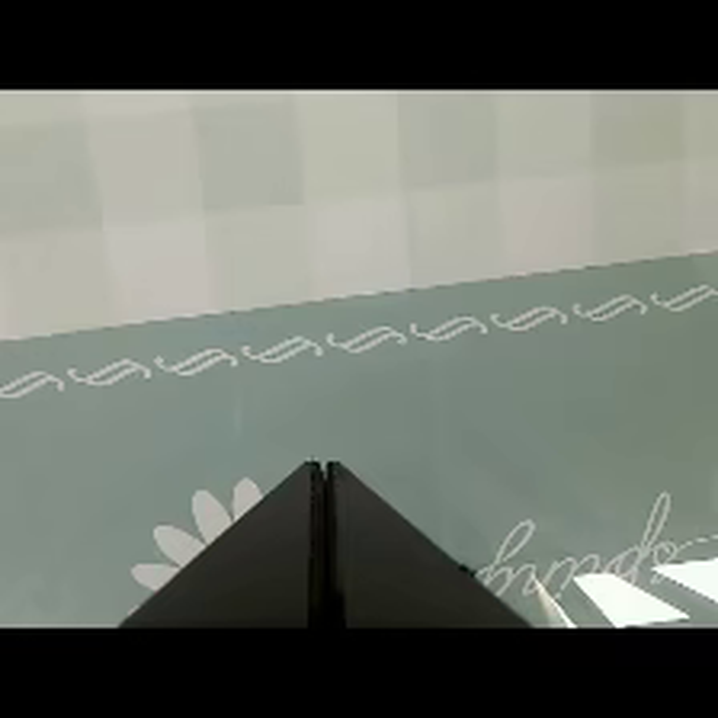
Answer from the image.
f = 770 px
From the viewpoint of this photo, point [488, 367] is 12.9 in away.
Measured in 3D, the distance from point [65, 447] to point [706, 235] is 11.0 in.
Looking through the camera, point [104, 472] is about 12.4 in away.
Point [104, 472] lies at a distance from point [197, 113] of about 5.8 in.
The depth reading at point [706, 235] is 12.8 in.
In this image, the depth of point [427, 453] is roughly 13.1 in.
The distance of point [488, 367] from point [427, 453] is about 1.8 in.
